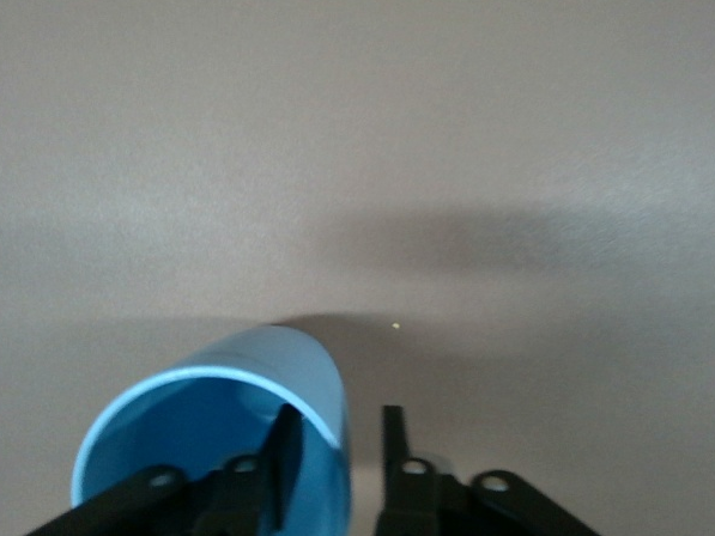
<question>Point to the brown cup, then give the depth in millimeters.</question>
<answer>No brown cup in this image.</answer>
<question>Does this frame include the light-blue cup? Write 1 for yes and 0 for no.</question>
<answer>1</answer>
